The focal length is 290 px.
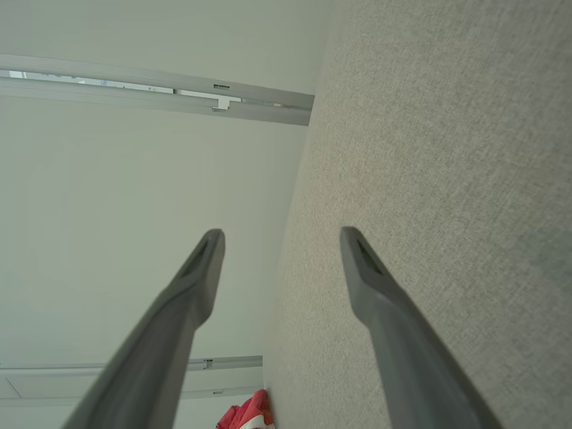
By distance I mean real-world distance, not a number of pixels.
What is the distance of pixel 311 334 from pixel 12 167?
78.6 cm

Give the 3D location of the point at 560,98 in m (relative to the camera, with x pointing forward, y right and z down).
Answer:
(0.112, 0.103, -0.044)

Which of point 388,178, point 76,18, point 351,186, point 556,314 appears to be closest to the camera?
point 556,314

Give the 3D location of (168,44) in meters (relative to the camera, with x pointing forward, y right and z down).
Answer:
(0.605, -0.248, -0.360)

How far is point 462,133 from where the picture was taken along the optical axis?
15.2 cm

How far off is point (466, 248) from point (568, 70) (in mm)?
82

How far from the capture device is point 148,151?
703 mm

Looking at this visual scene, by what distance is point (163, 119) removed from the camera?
67.6 centimetres

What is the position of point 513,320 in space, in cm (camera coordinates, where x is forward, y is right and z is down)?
(12.7, 9.6, 4.5)

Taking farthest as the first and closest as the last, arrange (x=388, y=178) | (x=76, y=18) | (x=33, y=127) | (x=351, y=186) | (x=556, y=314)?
1. (x=33, y=127)
2. (x=76, y=18)
3. (x=351, y=186)
4. (x=388, y=178)
5. (x=556, y=314)

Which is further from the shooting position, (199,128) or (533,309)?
(199,128)

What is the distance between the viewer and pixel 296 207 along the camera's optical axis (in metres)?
0.443

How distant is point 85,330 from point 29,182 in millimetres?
548

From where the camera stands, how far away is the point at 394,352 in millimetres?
70

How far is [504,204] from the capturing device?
0.131 metres

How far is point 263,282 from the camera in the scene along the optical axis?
1011 mm

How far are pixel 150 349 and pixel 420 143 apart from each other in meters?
0.176

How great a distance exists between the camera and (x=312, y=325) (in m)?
0.335

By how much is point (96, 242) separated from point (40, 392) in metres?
0.738

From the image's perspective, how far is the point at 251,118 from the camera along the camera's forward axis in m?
0.715

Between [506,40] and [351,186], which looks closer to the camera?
[506,40]

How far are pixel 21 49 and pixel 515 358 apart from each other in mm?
865

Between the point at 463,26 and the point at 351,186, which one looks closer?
the point at 463,26
